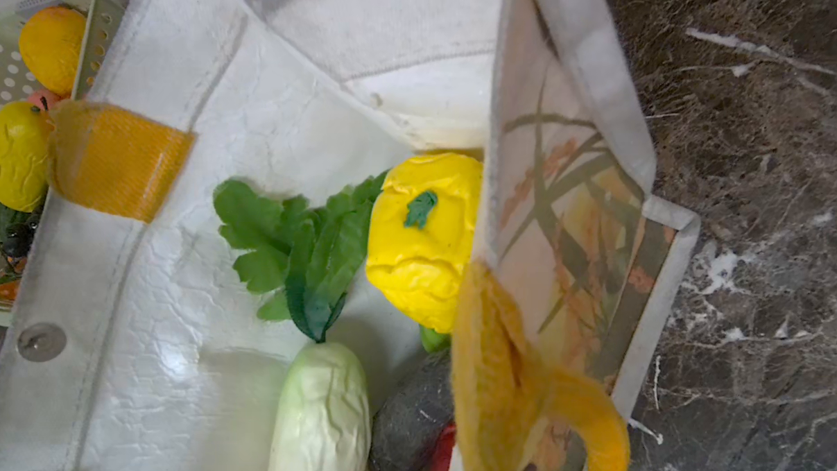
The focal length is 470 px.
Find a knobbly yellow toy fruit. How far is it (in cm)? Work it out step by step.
Position in the image: (424, 213)
Endpoints: (407, 315), (434, 154)
Apparent size = √((434 - 407)² + (315 - 154)²) = 163 px
Actual size ≈ 5.6 cm
Distance from the camera = focal length · actual size / apparent size = 470 · 5.6 / 163 = 16.1 cm
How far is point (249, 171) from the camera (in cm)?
20.1
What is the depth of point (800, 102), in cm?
26.3
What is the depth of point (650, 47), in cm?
30.2
